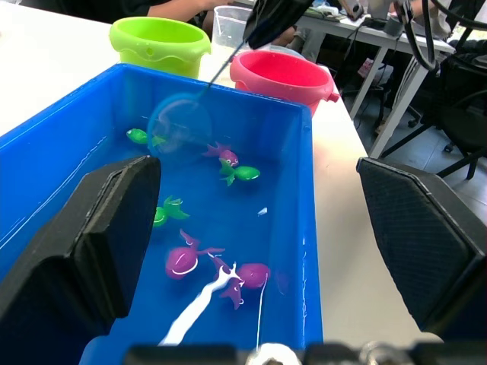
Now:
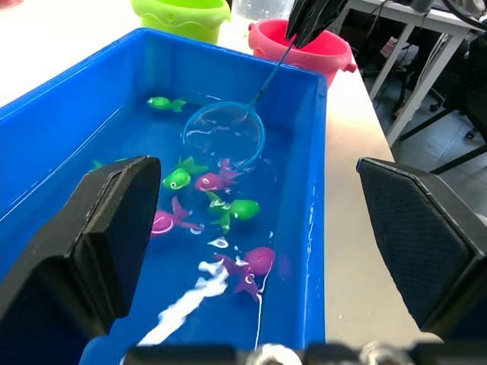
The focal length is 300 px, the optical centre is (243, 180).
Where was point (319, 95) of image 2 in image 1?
[305, 128]
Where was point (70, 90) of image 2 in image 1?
[43, 134]
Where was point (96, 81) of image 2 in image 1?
[71, 122]
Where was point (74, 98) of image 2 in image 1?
[48, 142]
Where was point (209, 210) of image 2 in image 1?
moved
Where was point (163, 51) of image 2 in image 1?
[143, 86]
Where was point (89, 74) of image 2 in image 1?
[64, 115]
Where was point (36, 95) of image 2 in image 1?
[3, 143]
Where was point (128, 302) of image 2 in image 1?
on the gripper
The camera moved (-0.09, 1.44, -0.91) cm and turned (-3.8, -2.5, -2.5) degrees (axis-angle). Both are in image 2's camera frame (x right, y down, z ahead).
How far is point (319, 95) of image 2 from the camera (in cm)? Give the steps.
Same point in image 1: (305, 128)
Lens distortion: small
Corrected for the turn = (305, 128) rotated by (3.8, 2.5, 2.5) degrees = (322, 110)
Disparity in y = 110 - 95 = 15 px
Pixels from centre = 110 - 180 = -70 px
Depth = (focal length × move down - pixels from centre × move ahead) / disparity = (300 × 1.44 - (-70) × (-0.91)) / 15 = (432 - 63.7) / 15 = 368.3 / 15 = 24.6 cm
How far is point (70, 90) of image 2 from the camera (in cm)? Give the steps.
Same point in image 1: (43, 134)
Lens distortion: small
Corrected for the turn = (43, 134) rotated by (3.8, 2.5, 2.5) degrees = (61, 107)
Disparity in y = 107 - 90 = 17 px
Pixels from centre = 107 - 180 = -73 px
Depth = (focal length × move down - pixels from centre × move ahead) / disparity = (300 × 1.44 - (-73) × (-0.91)) / 17 = (432 - 66.43) / 17 = 365.57 / 17 = 21.5 cm
